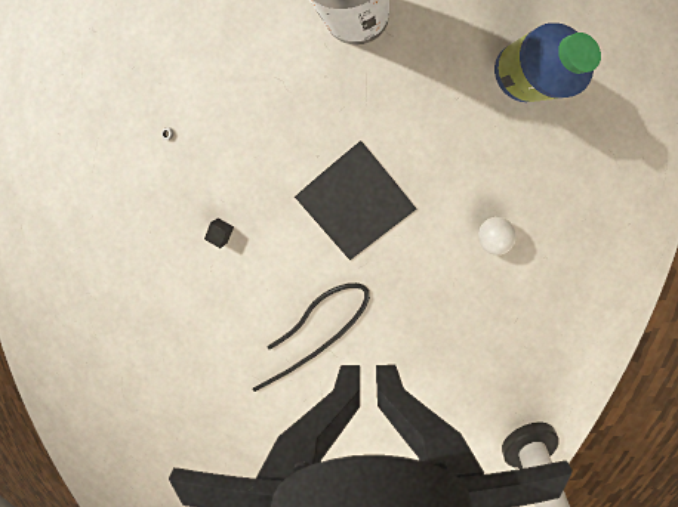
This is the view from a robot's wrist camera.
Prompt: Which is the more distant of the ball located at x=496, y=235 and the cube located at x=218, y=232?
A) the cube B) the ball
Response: A

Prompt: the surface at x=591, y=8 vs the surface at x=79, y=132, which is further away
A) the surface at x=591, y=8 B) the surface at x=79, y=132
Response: B

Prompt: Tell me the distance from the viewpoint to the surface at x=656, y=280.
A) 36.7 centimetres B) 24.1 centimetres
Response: A

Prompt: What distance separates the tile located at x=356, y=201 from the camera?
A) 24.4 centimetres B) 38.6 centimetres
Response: B

